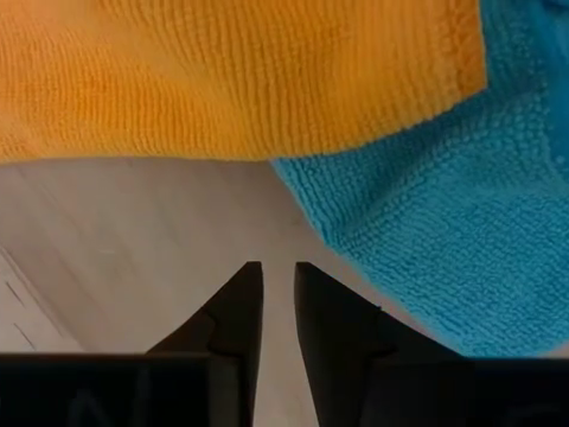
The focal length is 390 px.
1. the surface at (x=66, y=298) or the surface at (x=467, y=317) nearer to camera
the surface at (x=467, y=317)
2. the depth at the surface at (x=247, y=240) in centimeters?
13.1 cm
3. How much distance separates the camera from the surface at (x=519, y=182) in centimeters?
9.8 cm
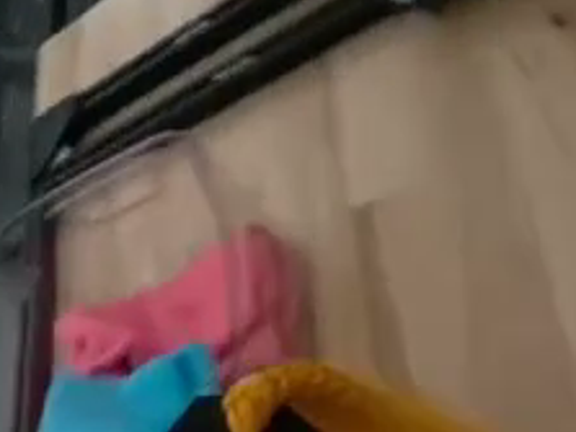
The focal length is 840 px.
4. the surface at (x=275, y=55) or the surface at (x=453, y=208) nearer to camera
the surface at (x=453, y=208)
5. the depth at the surface at (x=45, y=6) in centimeters?
238.2 cm
6. How much distance separates the camera from the surface at (x=228, y=262) in centimeters?
46.6 cm
